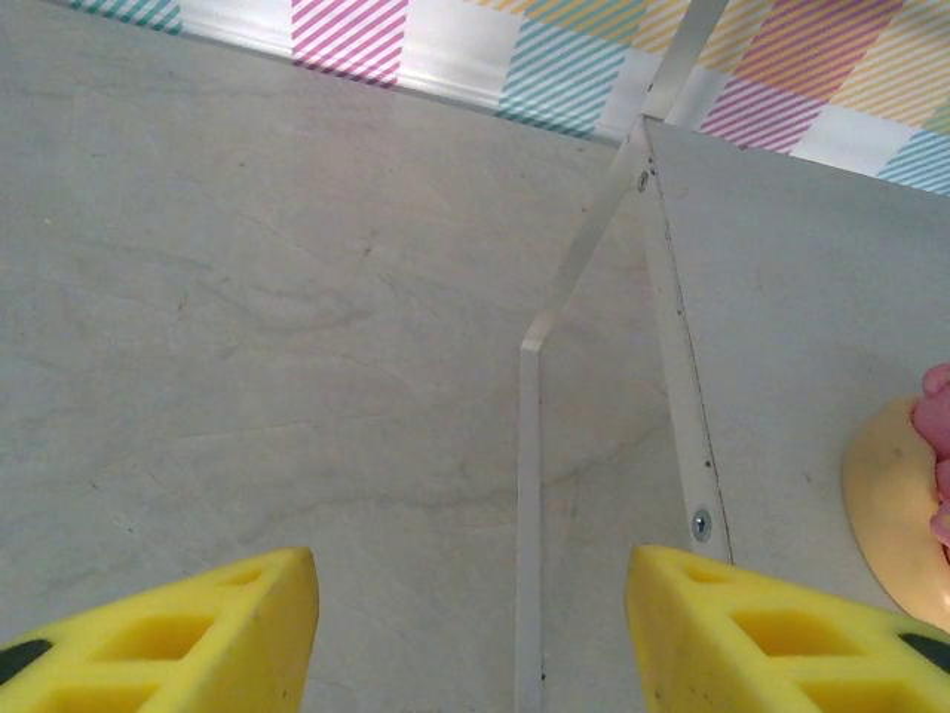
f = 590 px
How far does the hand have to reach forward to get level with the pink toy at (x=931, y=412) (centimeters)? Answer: ~4.8 centimeters
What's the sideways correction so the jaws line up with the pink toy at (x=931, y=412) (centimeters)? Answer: 10.8 centimeters right
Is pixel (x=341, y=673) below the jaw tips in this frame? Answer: yes
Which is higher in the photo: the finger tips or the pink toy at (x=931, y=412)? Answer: the pink toy at (x=931, y=412)
